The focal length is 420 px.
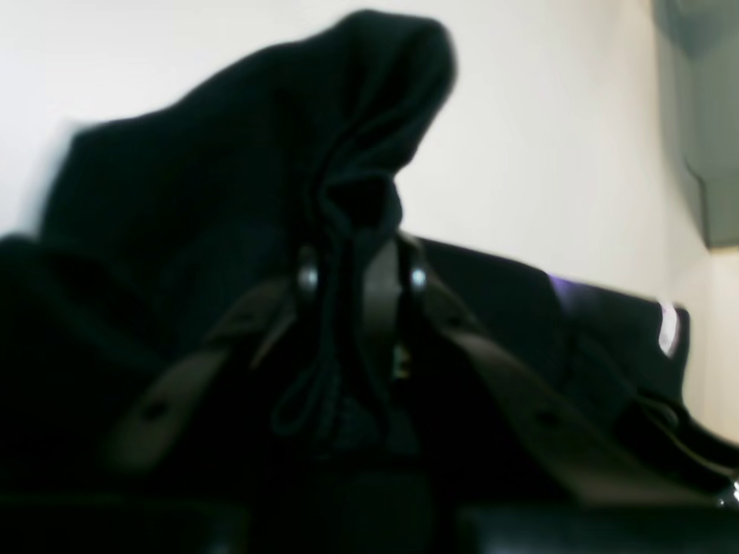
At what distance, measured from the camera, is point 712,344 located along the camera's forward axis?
503 mm

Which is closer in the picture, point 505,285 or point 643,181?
point 505,285

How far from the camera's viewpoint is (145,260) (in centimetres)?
14.1

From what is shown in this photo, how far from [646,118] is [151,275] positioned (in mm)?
547

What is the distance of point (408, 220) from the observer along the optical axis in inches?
9.68

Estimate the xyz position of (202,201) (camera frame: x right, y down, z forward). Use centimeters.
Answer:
(-6.0, -2.7, 14.7)

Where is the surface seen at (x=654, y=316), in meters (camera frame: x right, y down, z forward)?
(0.275, 0.038, 0.415)

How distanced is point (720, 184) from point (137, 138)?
647mm

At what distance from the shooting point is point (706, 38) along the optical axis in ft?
1.872

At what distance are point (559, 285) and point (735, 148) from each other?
39.3 centimetres

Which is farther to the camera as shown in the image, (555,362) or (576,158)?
(576,158)

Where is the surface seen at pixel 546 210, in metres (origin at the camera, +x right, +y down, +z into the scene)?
(0.141, -0.053, 0.342)

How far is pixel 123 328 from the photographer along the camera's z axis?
0.443 feet

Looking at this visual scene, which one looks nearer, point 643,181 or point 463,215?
point 463,215

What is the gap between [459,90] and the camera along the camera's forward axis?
1.006 ft

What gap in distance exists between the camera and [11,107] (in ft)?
0.507

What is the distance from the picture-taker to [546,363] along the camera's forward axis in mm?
264

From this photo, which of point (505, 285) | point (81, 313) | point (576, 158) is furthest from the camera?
point (576, 158)

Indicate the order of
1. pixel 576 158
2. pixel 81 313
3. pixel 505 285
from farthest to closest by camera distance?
pixel 576 158, pixel 505 285, pixel 81 313

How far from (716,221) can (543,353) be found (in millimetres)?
430

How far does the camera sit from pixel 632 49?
0.498m

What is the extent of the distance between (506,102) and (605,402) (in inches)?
9.27

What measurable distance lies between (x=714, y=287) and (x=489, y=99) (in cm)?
40.9
